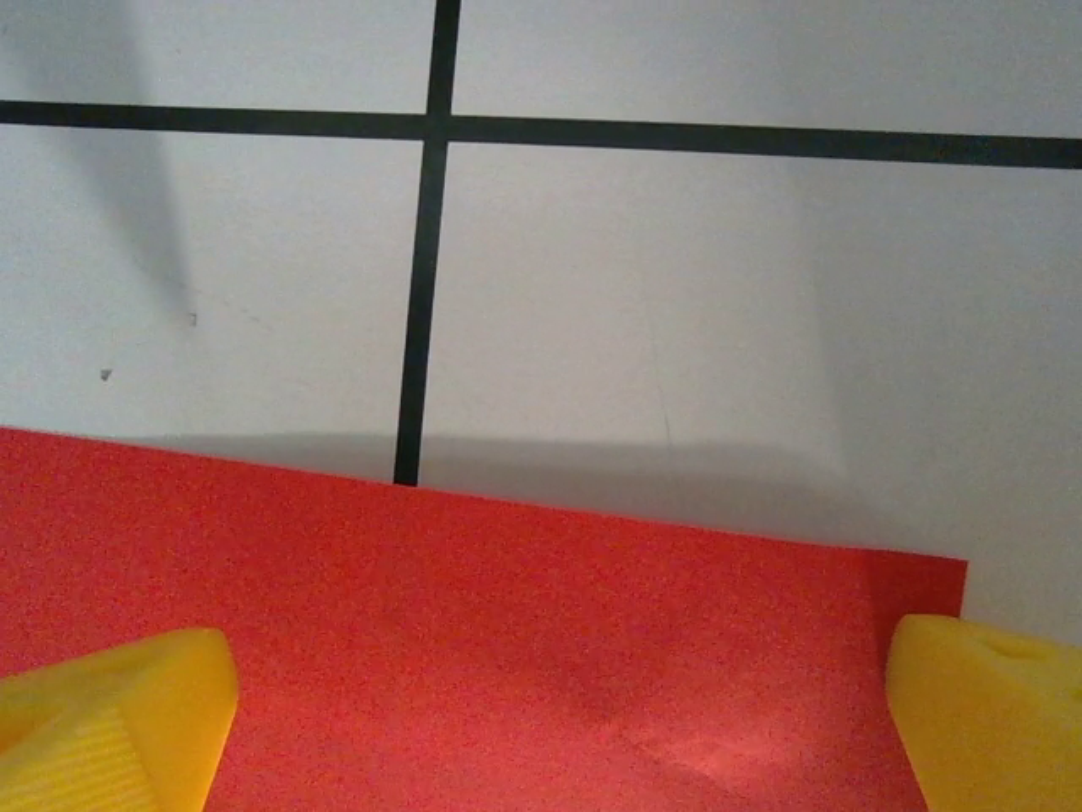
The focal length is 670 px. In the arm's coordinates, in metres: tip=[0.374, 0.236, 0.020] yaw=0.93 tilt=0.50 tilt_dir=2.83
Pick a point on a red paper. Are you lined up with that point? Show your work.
Red paper: at (445, 652)
Where the gripper would land: (564, 641)
Offset right in the image ≈ -0.018 m
Offset up in the image ≈ -0.002 m
Image right, in the arm's axes = (cos(yaw), sin(yaw)) = (cos(0.93), sin(0.93)) = (0.598, 0.802)
Image up, in the arm's axes = (-sin(yaw), cos(yaw)) = (-0.802, 0.598)
Move = offset right · image right + offset up · image up = -0.018 · (0.598, 0.802) + (-0.002) · (-0.802, 0.598) = (-0.009, -0.016) m
New position = tip + move = (0.374, 0.236) + (-0.009, -0.016) = (0.365, 0.220) m
Distance to move = √((-0.009)² + (-0.016)²) = 0.018 m
Lined up (within 0.02 m)? 0.018 < 0.02, so yes
